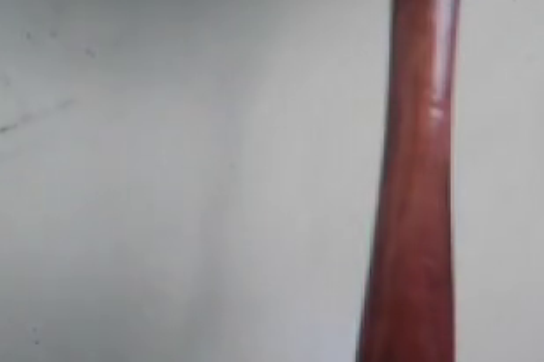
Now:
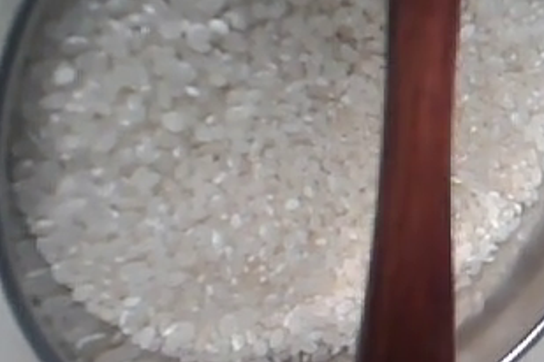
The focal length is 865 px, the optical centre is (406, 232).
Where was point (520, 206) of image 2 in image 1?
out of view
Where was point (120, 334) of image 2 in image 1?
out of view
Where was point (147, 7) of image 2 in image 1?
out of view
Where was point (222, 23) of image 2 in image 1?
out of view
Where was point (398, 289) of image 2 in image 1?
moved
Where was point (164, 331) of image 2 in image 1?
out of view
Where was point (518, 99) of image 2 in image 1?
out of view
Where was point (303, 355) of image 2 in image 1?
out of view
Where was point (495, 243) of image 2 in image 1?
out of view
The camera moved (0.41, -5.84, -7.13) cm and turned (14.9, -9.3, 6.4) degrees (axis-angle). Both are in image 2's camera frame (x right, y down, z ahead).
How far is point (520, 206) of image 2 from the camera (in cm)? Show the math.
Match in image 1: out of view, so can't triangulate
Estimated depth ≈ 21.9 cm
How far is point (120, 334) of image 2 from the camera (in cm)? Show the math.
Match in image 1: out of view, so can't triangulate
Estimated depth ≈ 18.2 cm
